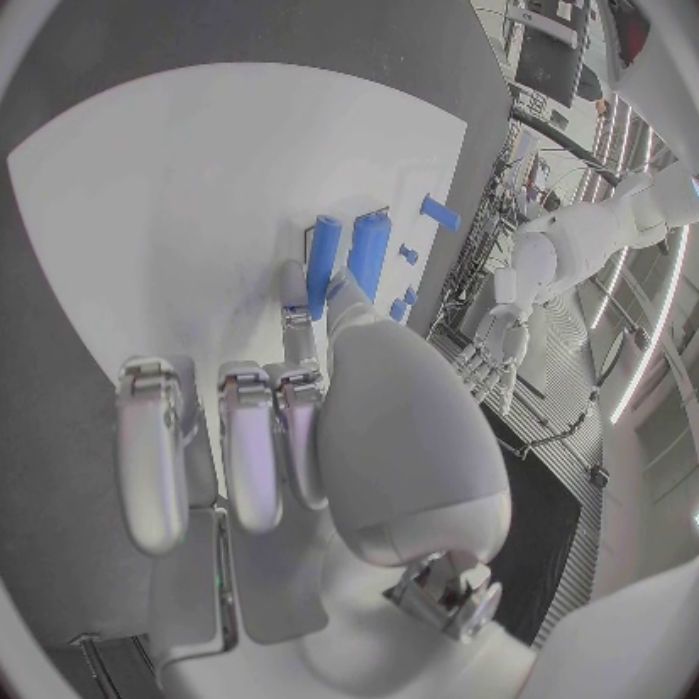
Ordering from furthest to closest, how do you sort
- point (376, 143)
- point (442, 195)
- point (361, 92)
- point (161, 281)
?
1. point (442, 195)
2. point (376, 143)
3. point (361, 92)
4. point (161, 281)

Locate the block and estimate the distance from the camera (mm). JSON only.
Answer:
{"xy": [371, 251], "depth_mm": 145}

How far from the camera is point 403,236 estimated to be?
0.752ft

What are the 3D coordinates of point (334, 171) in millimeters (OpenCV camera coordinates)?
(-9, -86, 121)

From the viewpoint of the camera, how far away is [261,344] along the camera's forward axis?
14.8cm

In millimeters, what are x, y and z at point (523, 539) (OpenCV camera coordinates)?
(907, 801, 836)

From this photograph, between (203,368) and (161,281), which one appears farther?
(203,368)

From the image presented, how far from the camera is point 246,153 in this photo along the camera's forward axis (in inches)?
3.09

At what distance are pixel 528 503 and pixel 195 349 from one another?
4.898 ft

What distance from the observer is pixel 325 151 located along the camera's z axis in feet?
0.35

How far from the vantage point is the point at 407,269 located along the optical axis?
0.28m

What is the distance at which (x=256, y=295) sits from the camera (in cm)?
12.5

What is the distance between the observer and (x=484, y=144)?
330 millimetres

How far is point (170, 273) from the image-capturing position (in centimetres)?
7.8

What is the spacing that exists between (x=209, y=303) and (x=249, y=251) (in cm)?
3.0

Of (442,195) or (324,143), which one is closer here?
(324,143)

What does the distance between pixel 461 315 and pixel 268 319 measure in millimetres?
896
